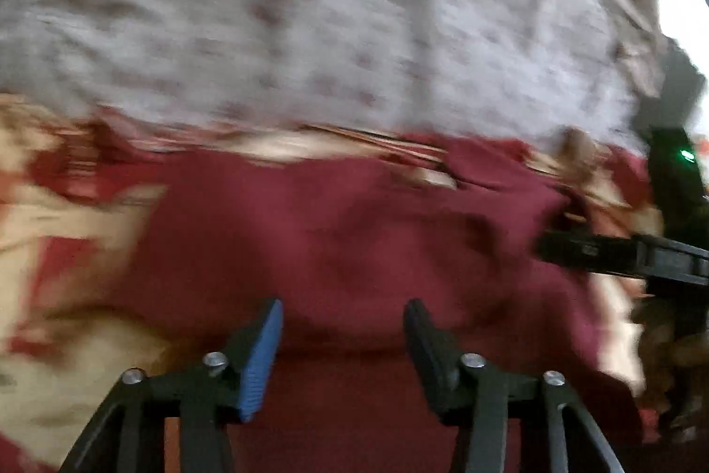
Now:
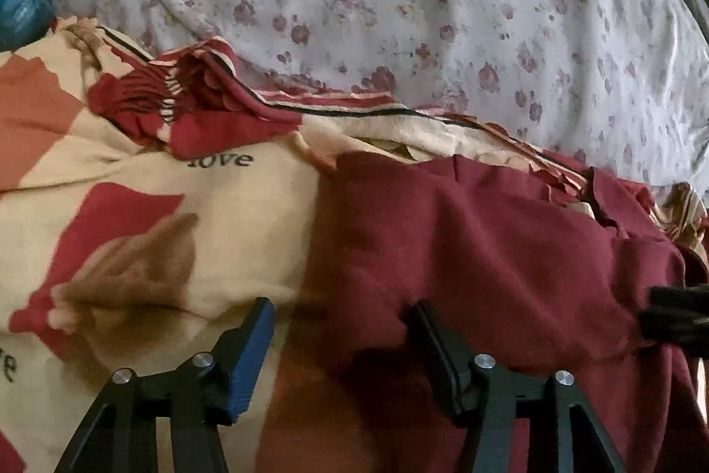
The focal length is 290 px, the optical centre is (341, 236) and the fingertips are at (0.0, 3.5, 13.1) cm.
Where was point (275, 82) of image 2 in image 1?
[153, 131]
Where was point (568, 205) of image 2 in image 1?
[413, 177]
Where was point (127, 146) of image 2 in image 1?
[60, 205]
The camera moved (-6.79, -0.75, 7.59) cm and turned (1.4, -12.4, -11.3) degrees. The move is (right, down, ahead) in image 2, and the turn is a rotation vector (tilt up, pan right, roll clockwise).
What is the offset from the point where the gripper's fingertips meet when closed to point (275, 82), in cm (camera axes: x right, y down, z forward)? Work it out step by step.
Same point in image 1: (153, 131)
Lens distortion: too large to triangulate
Estimated depth ≈ 24.7 cm
Right of the camera ≈ -6.4 cm
Down from the camera ≈ -15.0 cm
From the fingertips = (right, down, depth) - fingertips = (-6.4, -15.0, 24.7) - (0.0, 3.5, 13.1) = (-6.4, -18.5, 11.6) cm
Would closing now pinch that exact spot? no
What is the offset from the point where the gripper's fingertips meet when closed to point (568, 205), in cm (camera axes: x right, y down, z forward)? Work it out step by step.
Same point in image 1: (413, 177)
Lens distortion: too large to triangulate
Estimated depth ≈ 22.3 cm
Right of the camera ≈ 22.8 cm
Down from the camera ≈ -3.1 cm
From the fingertips = (right, down, depth) - fingertips = (22.8, -3.1, 22.3) - (0.0, 3.5, 13.1) = (22.8, -6.6, 9.2) cm
Would closing now pinch that exact spot? no
